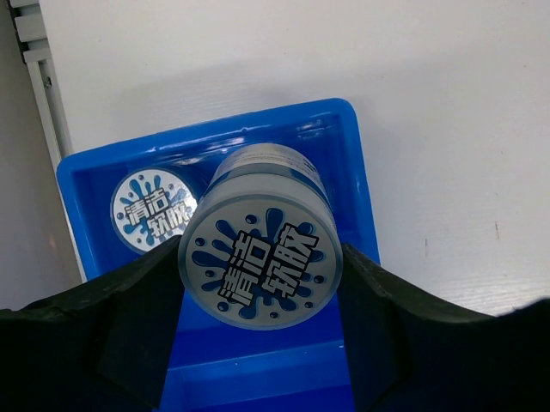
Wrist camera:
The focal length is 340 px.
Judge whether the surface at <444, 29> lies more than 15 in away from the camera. No
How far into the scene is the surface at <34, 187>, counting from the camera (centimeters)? About 32 cm
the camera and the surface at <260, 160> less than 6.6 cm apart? No
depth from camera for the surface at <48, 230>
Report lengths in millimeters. About 329 mm
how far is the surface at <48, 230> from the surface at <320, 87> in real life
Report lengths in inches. About 12 in
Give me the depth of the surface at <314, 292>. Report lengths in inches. About 5 in
